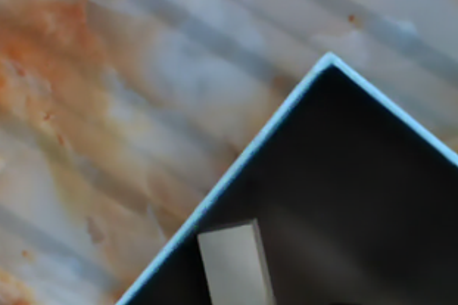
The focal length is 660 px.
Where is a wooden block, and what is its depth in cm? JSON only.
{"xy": [230, 245], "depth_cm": 26.9}
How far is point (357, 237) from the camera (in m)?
0.280
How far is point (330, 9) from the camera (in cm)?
27.7
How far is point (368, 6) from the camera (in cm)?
27.5
